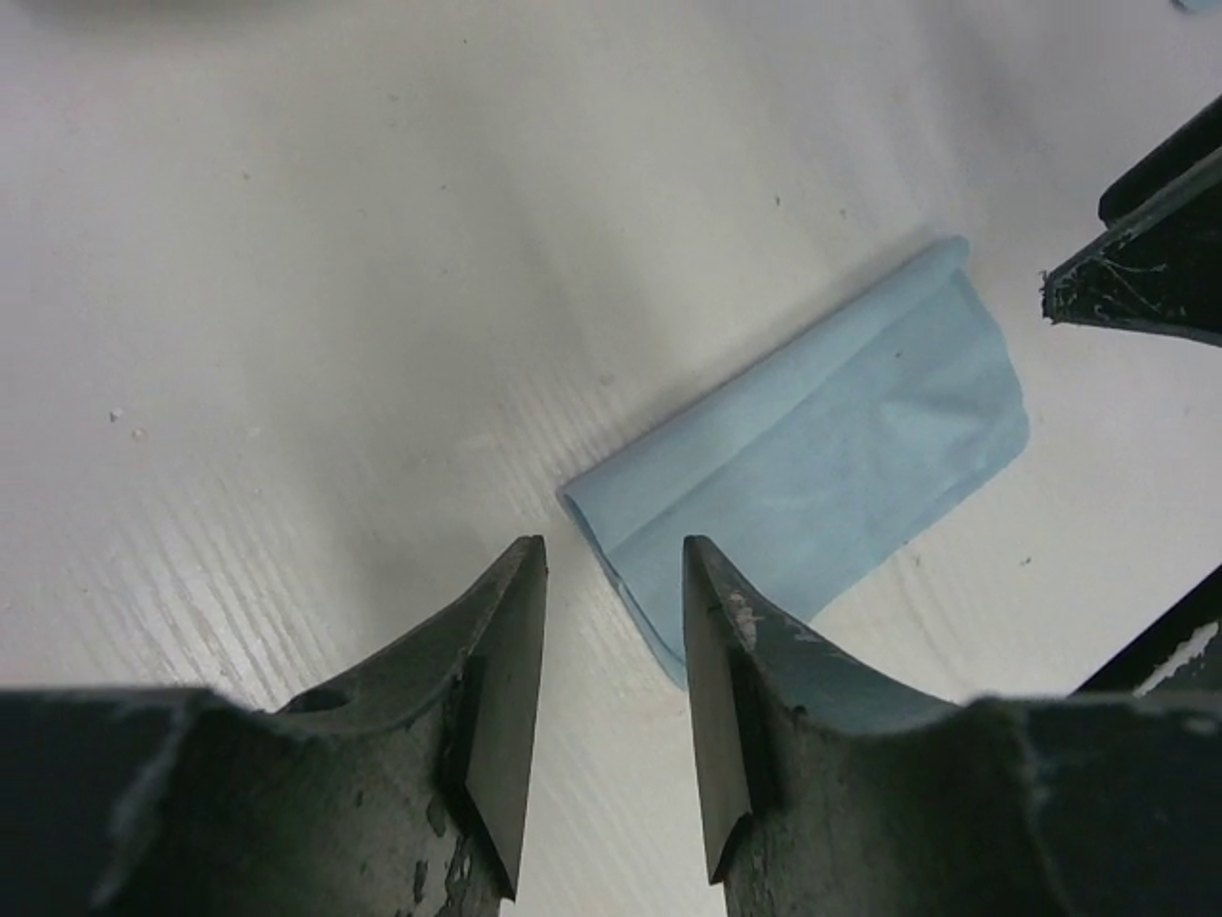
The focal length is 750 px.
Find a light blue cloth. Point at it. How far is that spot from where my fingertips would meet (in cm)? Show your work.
Where the fingertips would meet: at (610, 553), depth ≈ 14.9 cm
Light blue cloth: at (821, 459), depth ≈ 20.2 cm
Ahead = object depth − fingertip depth = 20.2 − 14.9 = 5.3 cm
Right of the fingertips ≈ 5.6 cm
Down from the fingertips ≈ -1.9 cm
Distance = √(ahead² + right² + down²) = √(5.3² + 5.6² + (-1.9)²) = 7.9 cm
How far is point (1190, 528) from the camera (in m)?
0.246
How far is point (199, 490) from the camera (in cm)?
15.5
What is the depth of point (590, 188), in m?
0.185
